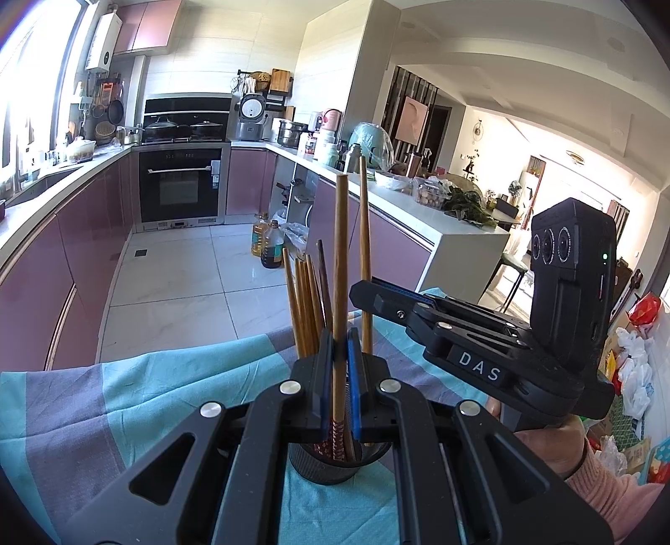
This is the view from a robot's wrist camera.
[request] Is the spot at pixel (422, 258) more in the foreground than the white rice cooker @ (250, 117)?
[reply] yes
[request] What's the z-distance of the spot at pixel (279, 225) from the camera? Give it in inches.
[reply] It's 70.1 inches away.
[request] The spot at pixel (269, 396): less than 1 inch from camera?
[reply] no
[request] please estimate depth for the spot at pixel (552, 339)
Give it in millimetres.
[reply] 97 millimetres from the camera.
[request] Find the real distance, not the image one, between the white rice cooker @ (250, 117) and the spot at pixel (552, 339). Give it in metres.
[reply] They're about 2.648 metres apart.
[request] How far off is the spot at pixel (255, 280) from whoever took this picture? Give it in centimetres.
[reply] About 166.5 centimetres from the camera.
